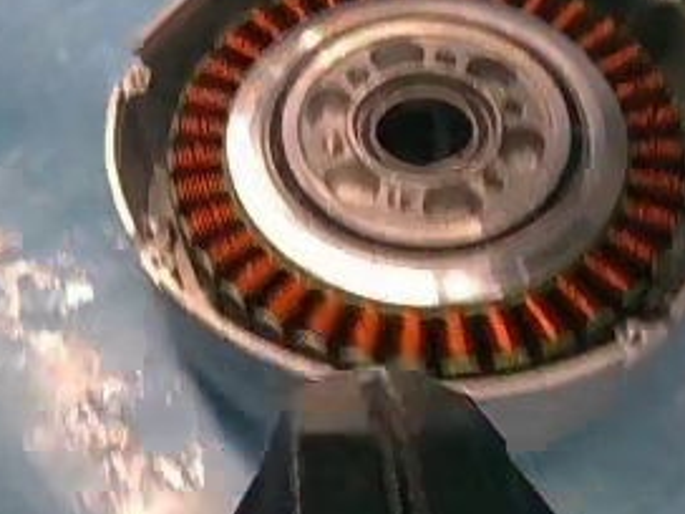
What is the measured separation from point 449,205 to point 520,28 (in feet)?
0.113

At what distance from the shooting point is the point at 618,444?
167 mm

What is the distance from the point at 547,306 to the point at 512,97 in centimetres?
3.6

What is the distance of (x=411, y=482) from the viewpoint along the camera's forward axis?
0.241 ft

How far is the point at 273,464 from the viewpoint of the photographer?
81 mm

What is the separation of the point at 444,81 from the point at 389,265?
3.4 centimetres

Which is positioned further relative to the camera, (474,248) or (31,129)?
(31,129)

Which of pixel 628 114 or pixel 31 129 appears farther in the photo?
pixel 31 129

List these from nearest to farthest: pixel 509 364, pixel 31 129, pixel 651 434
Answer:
pixel 509 364 → pixel 651 434 → pixel 31 129

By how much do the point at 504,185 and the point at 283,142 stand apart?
0.115 ft

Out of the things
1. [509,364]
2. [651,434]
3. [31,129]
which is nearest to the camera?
[509,364]

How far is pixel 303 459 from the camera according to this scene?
0.078m

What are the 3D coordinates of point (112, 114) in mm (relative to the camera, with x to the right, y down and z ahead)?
(-36, -22, 155)

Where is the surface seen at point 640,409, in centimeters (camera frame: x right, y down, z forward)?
(5.0, 2.6, 17.0)

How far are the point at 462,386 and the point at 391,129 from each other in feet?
0.177

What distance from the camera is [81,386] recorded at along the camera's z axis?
0.568ft

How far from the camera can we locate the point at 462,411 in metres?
0.085

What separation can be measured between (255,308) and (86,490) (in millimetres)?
47

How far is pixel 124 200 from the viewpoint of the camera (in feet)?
0.491

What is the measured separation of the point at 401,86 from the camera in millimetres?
163

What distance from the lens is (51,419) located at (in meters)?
0.170

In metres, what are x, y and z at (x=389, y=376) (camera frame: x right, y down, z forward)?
(0.004, 0.011, 0.094)
